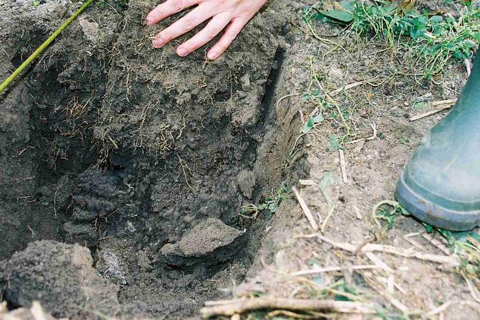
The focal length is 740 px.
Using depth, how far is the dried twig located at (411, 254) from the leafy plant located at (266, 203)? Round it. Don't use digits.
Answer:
Twenty-two centimetres.
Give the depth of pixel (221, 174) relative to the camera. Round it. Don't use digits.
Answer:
One hundred two centimetres.
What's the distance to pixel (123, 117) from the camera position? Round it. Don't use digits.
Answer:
One hundred one centimetres.
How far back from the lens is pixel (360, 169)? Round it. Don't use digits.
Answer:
Eighty-seven centimetres.
